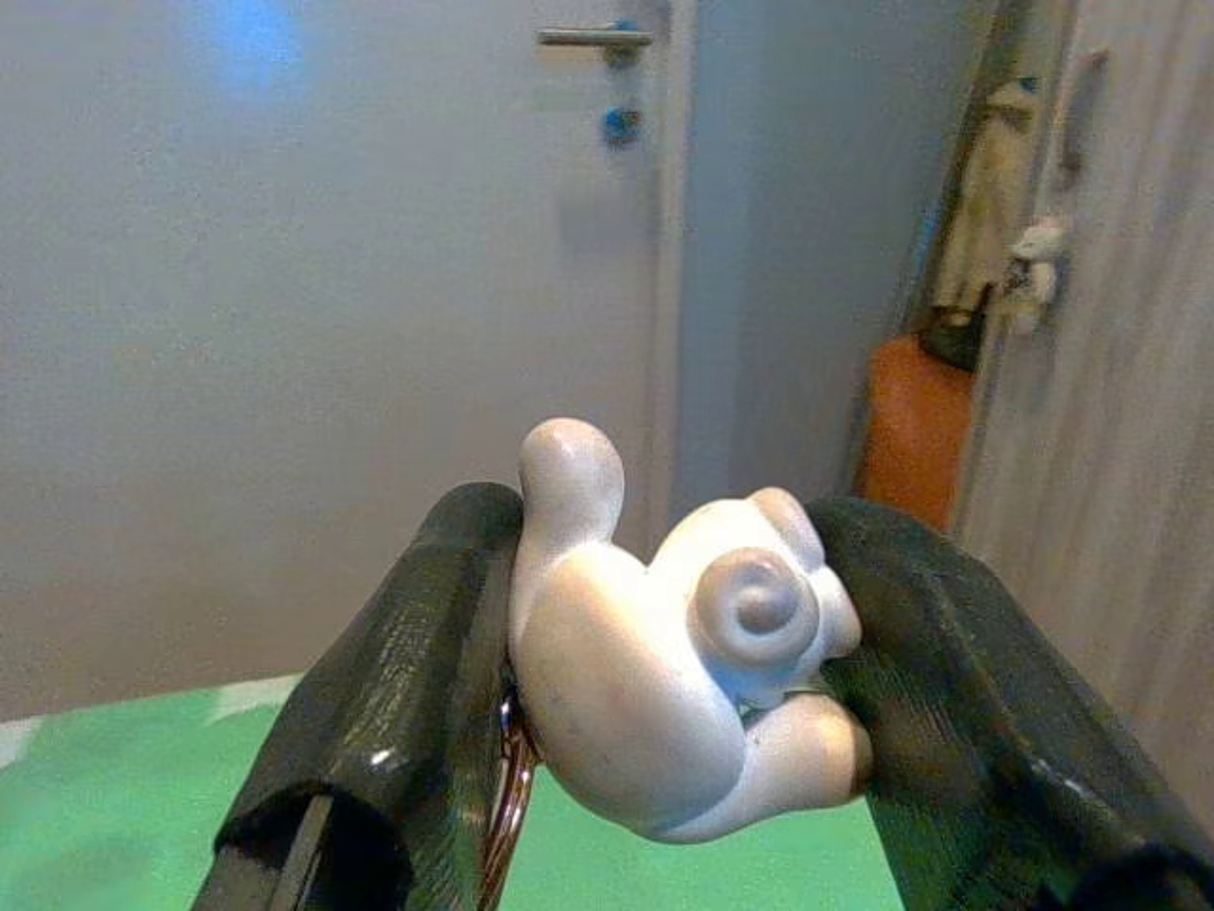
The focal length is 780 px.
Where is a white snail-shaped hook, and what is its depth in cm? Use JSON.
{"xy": [666, 655], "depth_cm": 7.2}
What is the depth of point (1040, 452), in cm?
79.5
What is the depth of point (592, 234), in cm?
91.3
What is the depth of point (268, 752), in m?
0.06
